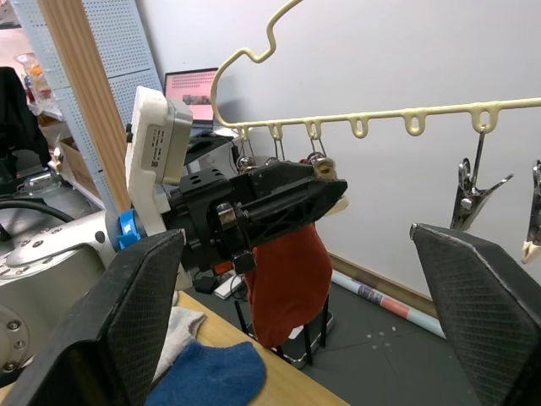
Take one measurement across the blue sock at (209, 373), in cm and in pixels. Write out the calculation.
True span: about 10.8 cm
Opposite edges: (167, 373), (265, 373)
Apparent span = 265 - 167 = 98 px
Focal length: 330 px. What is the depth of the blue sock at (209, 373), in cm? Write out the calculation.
Distance from the camera = focal length * true span / apparent span = 330 * 10.8 / 98 = 36.4 cm
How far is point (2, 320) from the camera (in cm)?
16.5
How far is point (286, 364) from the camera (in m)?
0.365
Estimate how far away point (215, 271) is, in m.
0.199
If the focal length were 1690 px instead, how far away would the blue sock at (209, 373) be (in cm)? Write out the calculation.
Distance from the camera = focal length * true span / apparent span = 1690 * 10.8 / 98 = 186.2 cm
